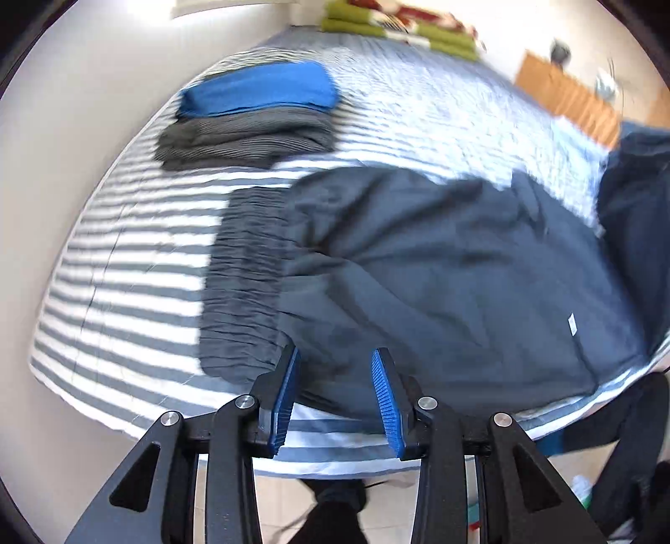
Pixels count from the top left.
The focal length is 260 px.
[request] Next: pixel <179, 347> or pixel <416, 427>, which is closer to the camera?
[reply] That's pixel <416, 427>.
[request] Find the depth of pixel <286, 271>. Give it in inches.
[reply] I'd say 7.0 inches.
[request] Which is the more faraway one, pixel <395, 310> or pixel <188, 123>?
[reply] Pixel <188, 123> is the farther one.
